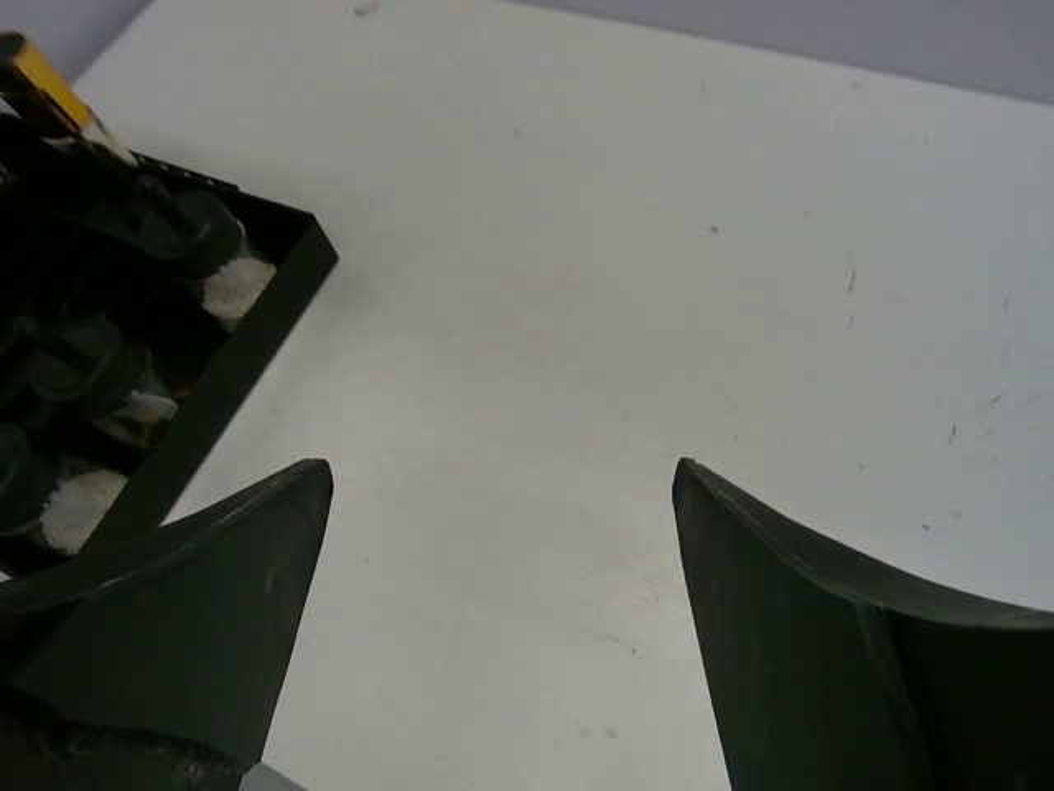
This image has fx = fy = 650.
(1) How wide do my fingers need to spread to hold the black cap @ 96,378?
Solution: 5.3 cm
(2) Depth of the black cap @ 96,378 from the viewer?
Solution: 39.6 cm
